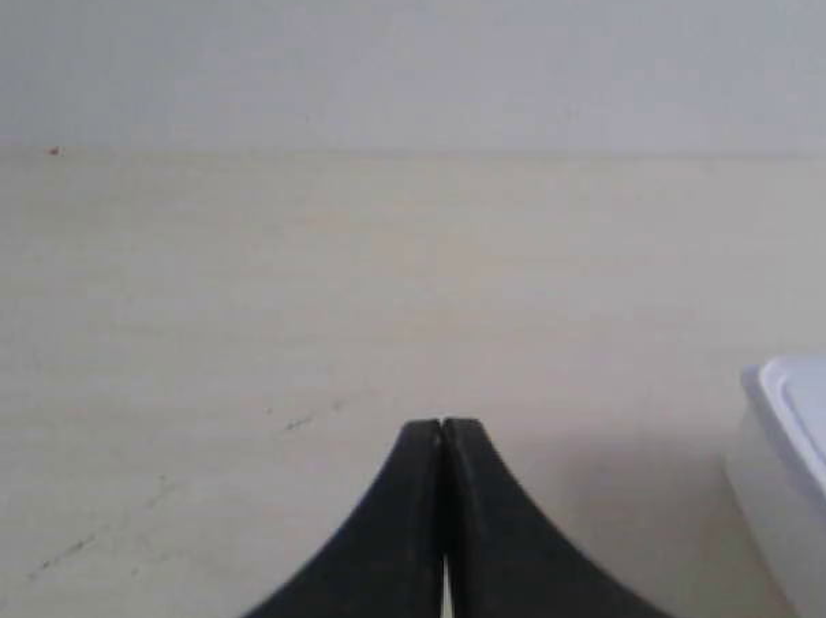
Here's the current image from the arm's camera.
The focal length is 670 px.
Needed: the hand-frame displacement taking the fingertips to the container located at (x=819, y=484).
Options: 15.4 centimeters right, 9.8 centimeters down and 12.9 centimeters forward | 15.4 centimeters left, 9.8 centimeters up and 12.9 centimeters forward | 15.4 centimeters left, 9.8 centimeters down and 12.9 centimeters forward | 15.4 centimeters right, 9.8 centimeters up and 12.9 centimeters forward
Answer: 15.4 centimeters right, 9.8 centimeters down and 12.9 centimeters forward
